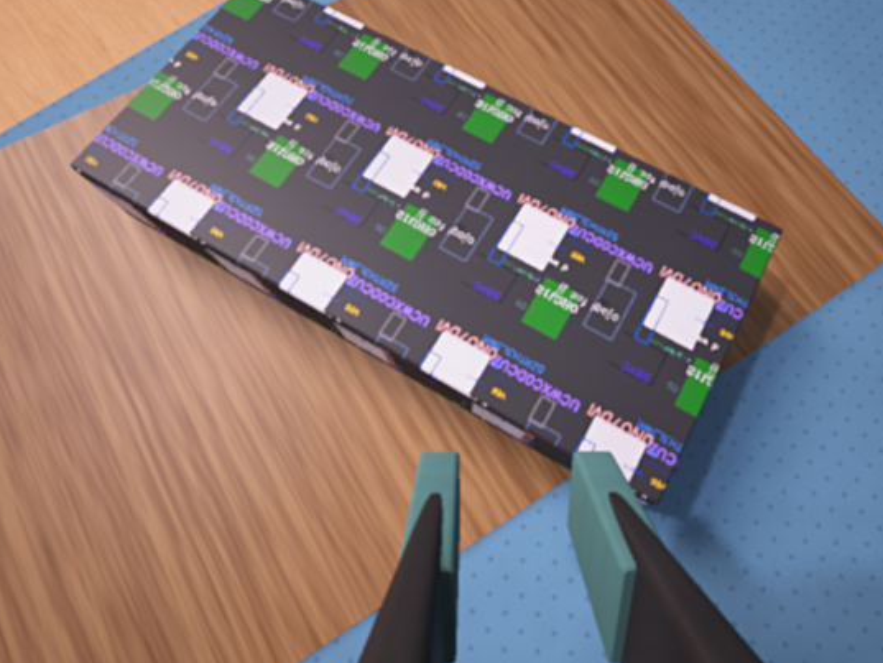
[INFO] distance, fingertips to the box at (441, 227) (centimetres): 10.3
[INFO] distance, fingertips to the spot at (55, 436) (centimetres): 18.6
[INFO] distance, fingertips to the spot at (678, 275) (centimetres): 10.7
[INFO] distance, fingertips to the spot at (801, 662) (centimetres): 14.6
